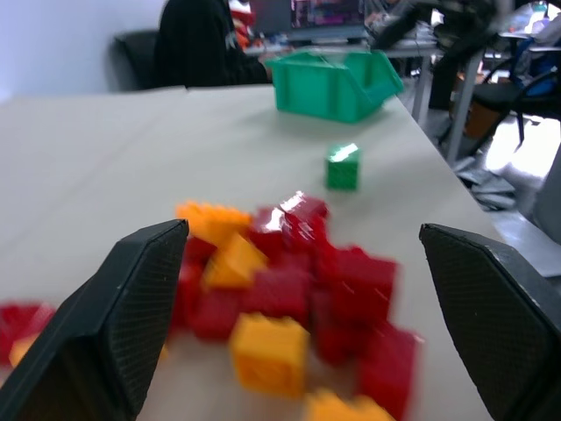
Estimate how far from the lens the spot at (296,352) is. Estimated at 14.7 cm.
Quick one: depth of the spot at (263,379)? 15.5 cm or so.
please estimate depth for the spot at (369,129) Looks like 48.4 cm.
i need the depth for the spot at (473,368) Depth: 7.7 cm.
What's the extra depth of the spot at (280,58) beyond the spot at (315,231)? The spot at (280,58) is 31.2 cm farther back.
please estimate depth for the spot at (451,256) Roughly 8.6 cm.
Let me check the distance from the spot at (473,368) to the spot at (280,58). The distance is about 54.2 cm.
